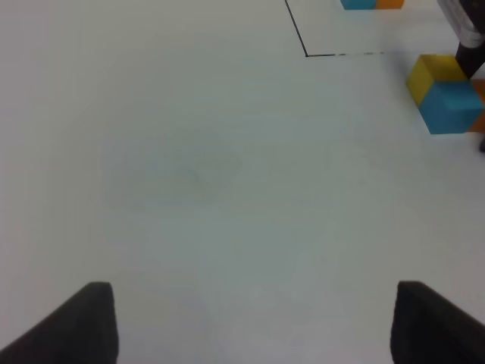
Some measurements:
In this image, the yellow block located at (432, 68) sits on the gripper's right.
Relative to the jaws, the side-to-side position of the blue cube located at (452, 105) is 19.9 cm to the right.
